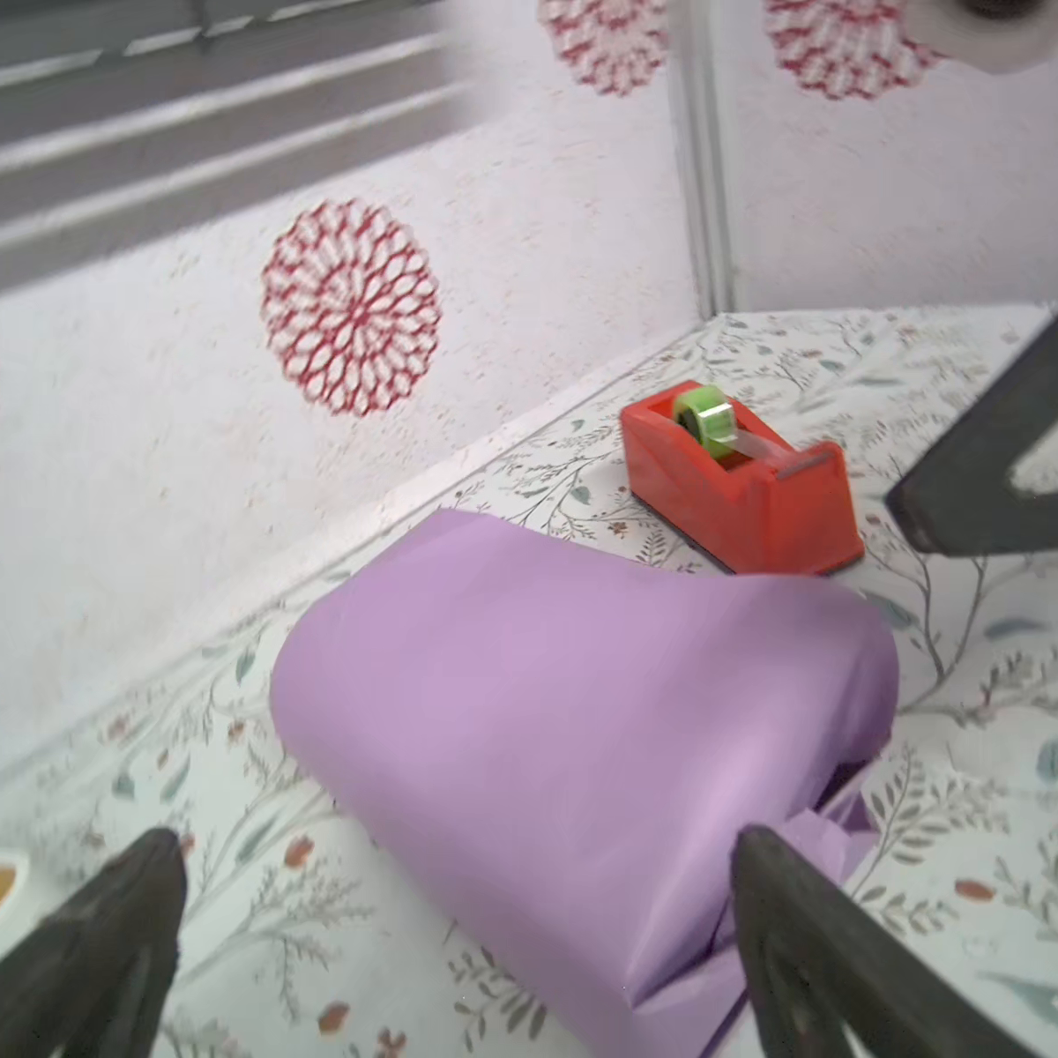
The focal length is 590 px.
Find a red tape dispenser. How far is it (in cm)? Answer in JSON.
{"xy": [739, 475], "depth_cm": 32.1}
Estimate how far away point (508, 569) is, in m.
0.263
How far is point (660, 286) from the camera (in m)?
0.690
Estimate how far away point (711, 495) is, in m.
0.340
